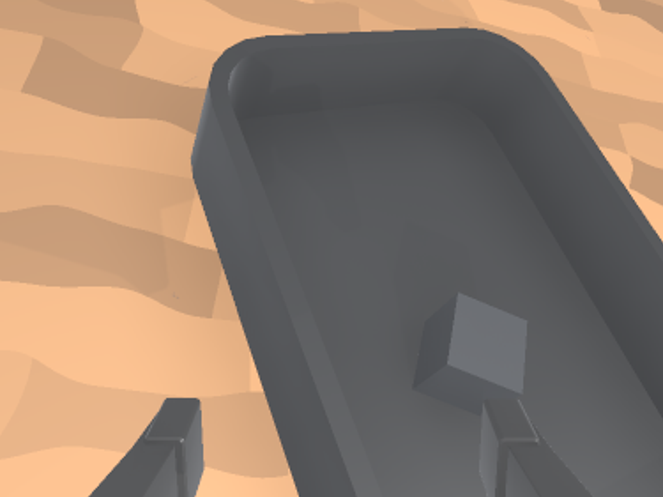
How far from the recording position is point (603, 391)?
239mm

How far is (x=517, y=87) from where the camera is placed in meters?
0.27

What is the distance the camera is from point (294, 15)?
29.0 centimetres

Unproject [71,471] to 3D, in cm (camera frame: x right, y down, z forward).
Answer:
(-6.9, 5.9, 17.5)

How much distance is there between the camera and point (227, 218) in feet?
0.67

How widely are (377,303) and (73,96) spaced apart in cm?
13.5

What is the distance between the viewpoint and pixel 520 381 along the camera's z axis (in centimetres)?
19.9

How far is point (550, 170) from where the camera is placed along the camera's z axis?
26.3 centimetres

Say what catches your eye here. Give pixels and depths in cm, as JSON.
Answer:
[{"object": "tray", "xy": [533, 236], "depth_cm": 26.6}]

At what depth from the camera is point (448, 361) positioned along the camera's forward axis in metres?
0.19

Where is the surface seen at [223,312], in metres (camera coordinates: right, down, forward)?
(-0.035, 0.020, 0.210)

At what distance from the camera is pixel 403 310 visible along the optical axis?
0.749ft
